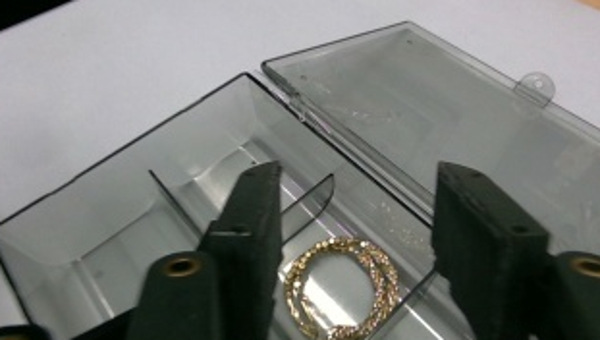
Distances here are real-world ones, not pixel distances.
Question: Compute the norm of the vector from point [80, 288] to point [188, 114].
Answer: 9.1 centimetres.

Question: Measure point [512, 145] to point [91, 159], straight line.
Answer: 22.5 centimetres.

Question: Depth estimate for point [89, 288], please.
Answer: 19.0 centimetres.

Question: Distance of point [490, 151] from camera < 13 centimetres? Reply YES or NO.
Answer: NO.

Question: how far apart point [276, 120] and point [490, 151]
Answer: 11.1 centimetres.

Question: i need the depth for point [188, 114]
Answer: 18.7 centimetres.

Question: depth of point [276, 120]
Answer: 19.9 centimetres.

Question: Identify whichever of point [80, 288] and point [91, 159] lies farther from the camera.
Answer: Point [91, 159].

